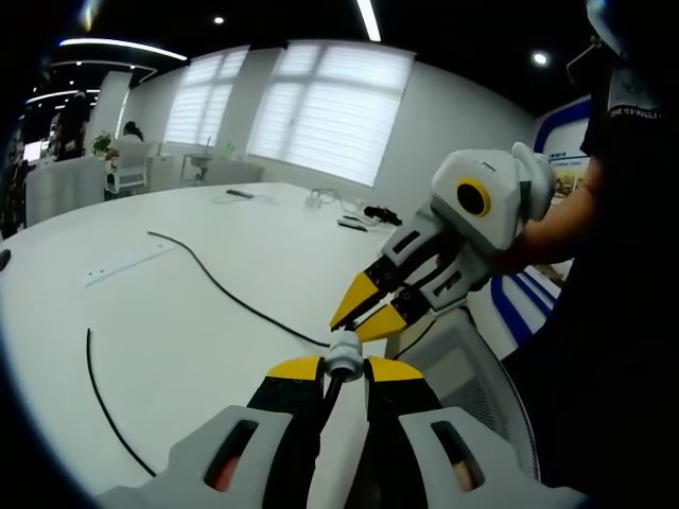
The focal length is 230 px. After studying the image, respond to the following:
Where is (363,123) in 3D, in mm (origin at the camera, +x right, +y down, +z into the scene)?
(229, -1495, 2196)

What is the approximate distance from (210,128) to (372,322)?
12.861ft

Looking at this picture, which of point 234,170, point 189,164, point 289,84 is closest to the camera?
point 234,170

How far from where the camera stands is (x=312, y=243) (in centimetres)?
82.8

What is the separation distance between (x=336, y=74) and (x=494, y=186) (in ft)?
9.57

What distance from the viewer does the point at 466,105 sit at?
5.776 ft

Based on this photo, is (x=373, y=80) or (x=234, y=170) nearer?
(x=234, y=170)

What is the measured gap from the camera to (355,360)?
0.10 metres

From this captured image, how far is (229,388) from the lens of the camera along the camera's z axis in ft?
0.78

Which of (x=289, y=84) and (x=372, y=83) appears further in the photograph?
(x=289, y=84)

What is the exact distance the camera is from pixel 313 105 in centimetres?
226.3

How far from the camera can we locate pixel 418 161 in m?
2.13

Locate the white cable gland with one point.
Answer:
(342, 353)

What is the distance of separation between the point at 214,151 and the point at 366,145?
2.34 metres

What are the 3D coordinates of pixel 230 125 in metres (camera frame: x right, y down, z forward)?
(-1.658, -1.940, 2.605)

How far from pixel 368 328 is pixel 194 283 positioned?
41.4 cm

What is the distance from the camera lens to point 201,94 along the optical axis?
255.9 centimetres

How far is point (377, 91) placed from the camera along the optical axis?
2025 mm
